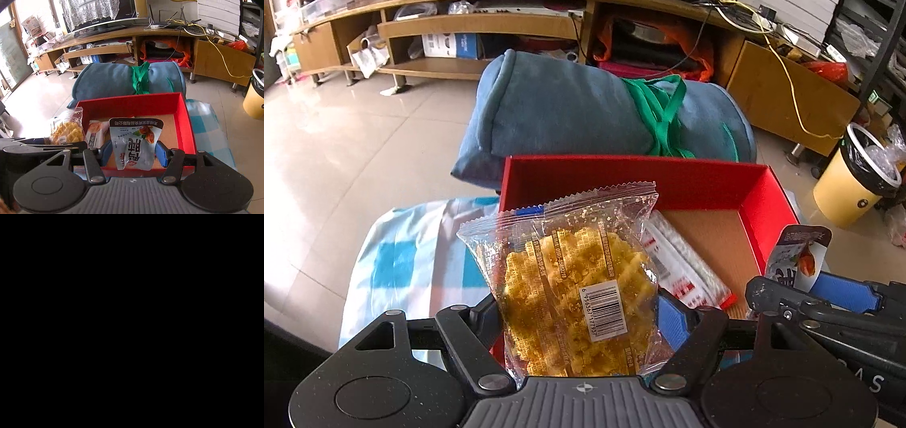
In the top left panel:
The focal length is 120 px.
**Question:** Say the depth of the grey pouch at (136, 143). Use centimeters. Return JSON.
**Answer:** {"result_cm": 14.2}

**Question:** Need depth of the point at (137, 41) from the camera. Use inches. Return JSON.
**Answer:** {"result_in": 28.6}

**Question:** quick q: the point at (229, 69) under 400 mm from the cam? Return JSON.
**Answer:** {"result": false}

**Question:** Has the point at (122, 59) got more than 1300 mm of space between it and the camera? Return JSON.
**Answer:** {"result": false}

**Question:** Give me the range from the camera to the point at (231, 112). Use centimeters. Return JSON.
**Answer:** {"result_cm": 63.0}

